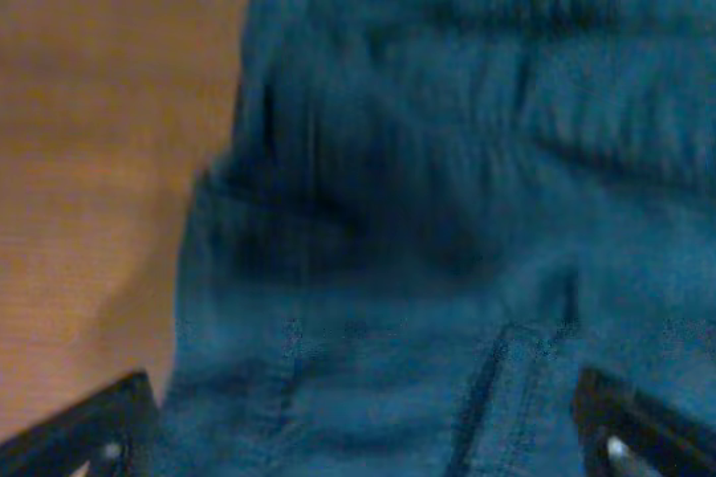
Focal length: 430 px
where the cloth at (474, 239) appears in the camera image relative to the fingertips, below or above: above
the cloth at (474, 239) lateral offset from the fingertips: right 4.7 cm
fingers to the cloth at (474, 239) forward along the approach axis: 9.7 cm
